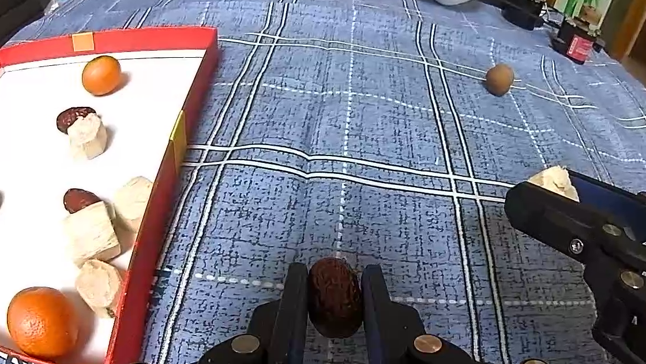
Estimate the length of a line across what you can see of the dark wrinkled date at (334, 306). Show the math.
True span ≈ 2.7 cm
Edge pixels: (333, 257), (336, 338)
Apparent span = sqrt((336 - 333)^2 + (338 - 257)^2) = 81 px
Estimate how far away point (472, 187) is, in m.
0.213
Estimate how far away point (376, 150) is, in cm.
22.5
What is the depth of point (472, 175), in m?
0.221
